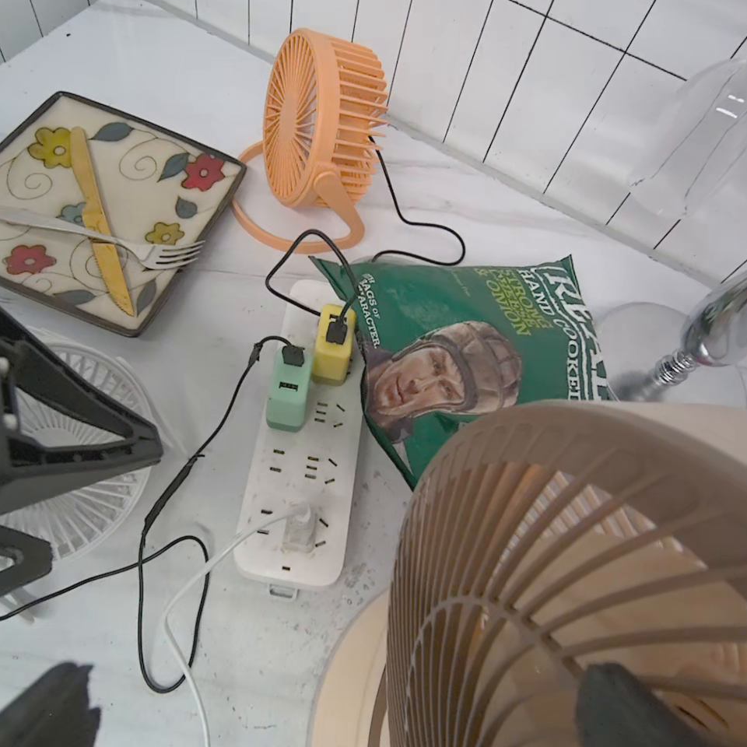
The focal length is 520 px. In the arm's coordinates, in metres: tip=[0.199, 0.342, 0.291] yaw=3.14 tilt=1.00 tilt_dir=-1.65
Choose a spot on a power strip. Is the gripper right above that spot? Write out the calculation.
Power strip: at (299, 475)
Going straight down, the gripper lands at: (294, 710)
Error right in the image: about -0.005 m
Error up in the image: about 0.135 m
Image right, in the arm's axes = (cos(yaw), sin(yaw)) = (cos(3.14), sin(3.14)) = (-1.000, 0.002)
Image up, in the arm's axes = (-sin(yaw), cos(yaw)) = (-0.002, -1.000)
Move = error right * image right + error up * image up = -0.005 * (-1.000, 0.002) + 0.135 * (-0.002, -1.000) = (0.005, -0.135) m
Target = tip + move = (0.199, 0.342) + (0.005, -0.135) = (0.204, 0.207) m
Length of the move = sqrt(0.005^2 + (-0.135)^2) = 0.135 m
Lined up (within 0.02 m)? 0.135 >= 0.02, so no
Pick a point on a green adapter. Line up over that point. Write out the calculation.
Green adapter: at (288, 398)
Going straight down, the gripper lands at: (294, 710)
Error right in the image: about -0.017 m
Error up in the image: about 0.169 m
Image right, in the arm's axes = (cos(yaw), sin(yaw)) = (cos(3.14), sin(3.14)) = (-1.000, 0.002)
Image up, in the arm's axes = (-sin(yaw), cos(yaw)) = (-0.002, -1.000)
Move = error right * image right + error up * image up = -0.017 * (-1.000, 0.002) + 0.169 * (-0.002, -1.000) = (0.017, -0.169) m
Target = tip + move = (0.199, 0.342) + (0.017, -0.169) = (0.216, 0.173) m
Length of the move = sqrt(0.017^2 + (-0.169)^2) = 0.170 m
Already lined up (within 0.02 m)? 0.170 >= 0.02, so no
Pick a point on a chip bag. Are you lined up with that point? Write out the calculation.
Chip bag: at (455, 347)
Going straight down, the gripper lands at: (294, 710)
Error right in the image: about 0.097 m
Error up in the image: about 0.207 m
Image right, in the arm's axes = (cos(yaw), sin(yaw)) = (cos(3.14), sin(3.14)) = (-1.000, 0.002)
Image up, in the arm's axes = (-sin(yaw), cos(yaw)) = (-0.002, -1.000)
Move = error right * image right + error up * image up = 0.097 * (-1.000, 0.002) + 0.207 * (-0.002, -1.000) = (-0.097, -0.207) m
Target = tip + move = (0.199, 0.342) + (-0.097, -0.207) = (0.102, 0.135) m
Length of the move = sqrt((-0.097)^2 + (-0.207)^2) = 0.229 m
Lined up (within 0.02 m)? 0.229 >= 0.02, so no
